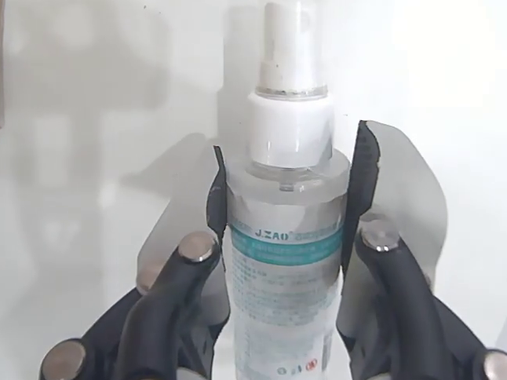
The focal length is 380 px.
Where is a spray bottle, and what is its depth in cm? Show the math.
Location: (287, 188)
Edges: (229, 194), (345, 198)
Size in pixels = √((345 − 229)² + (198 − 194)²) = 116 px
Real size ≈ 3.3 cm
Depth = focal length × real size ÷ size in pixels = 380 × 3.3 ÷ 116 = 10.8 cm
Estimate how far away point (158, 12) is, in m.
0.13
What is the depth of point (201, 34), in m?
0.13
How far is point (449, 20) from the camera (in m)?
0.14
